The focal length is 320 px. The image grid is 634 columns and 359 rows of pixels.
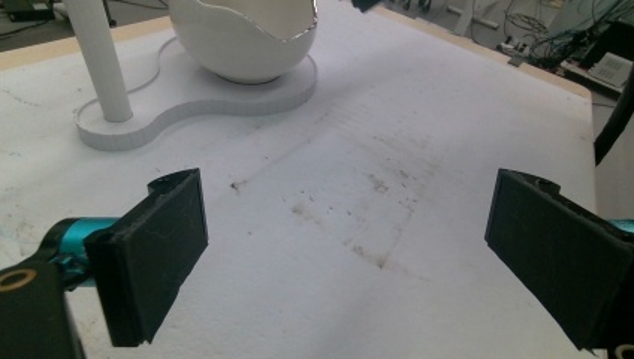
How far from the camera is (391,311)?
192 mm

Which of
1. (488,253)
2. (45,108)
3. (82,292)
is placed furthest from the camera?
(45,108)

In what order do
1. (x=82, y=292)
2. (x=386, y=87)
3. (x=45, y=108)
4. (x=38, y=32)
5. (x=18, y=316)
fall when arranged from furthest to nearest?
(x=38, y=32), (x=386, y=87), (x=45, y=108), (x=82, y=292), (x=18, y=316)

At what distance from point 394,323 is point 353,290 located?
0.096 feet

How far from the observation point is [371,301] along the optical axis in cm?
19.5

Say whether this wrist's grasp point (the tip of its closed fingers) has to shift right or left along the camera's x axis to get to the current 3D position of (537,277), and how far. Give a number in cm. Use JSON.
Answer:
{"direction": "right", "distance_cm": 4.4}

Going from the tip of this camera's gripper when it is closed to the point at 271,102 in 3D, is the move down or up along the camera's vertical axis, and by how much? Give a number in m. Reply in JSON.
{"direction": "up", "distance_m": 0.081}

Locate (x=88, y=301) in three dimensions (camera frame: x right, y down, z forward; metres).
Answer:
(-0.117, 0.064, 0.166)

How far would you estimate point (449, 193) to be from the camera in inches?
11.03

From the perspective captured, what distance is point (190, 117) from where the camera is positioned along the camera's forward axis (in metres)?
0.29

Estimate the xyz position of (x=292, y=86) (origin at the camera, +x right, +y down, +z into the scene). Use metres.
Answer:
(-0.024, -0.098, 0.342)

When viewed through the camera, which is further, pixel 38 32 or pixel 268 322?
pixel 38 32

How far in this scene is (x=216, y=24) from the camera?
0.851 feet

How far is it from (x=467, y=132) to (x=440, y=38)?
0.32 meters

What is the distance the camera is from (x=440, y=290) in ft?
0.68

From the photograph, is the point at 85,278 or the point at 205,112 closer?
the point at 85,278

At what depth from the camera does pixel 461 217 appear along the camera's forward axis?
26.1cm

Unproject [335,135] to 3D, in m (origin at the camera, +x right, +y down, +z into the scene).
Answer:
(0.020, -0.042, 0.314)

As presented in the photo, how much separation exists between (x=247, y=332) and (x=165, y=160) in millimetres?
150

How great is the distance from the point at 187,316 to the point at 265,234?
68 mm

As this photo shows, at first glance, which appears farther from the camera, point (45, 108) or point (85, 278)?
point (45, 108)

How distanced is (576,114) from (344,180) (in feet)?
1.34

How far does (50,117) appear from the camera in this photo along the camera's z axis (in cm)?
26.4

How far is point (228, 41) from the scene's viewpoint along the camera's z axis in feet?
0.88

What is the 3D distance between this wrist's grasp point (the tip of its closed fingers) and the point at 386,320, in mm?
111

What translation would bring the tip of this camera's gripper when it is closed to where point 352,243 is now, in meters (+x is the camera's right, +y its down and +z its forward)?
(0.015, 0.038, 0.112)

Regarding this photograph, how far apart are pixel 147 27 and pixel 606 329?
479mm
